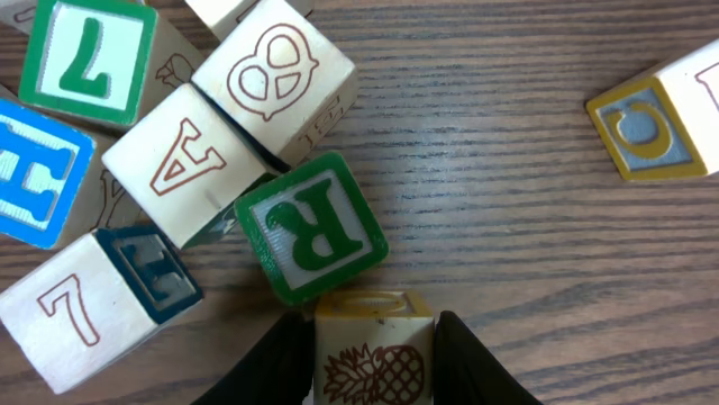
[request] How would the fingertips need to move, in mm along the camera axes x forward, y right, z down, to reach the red pinecone drawing? Give x, y, z.
[reply] -16, 5, 4
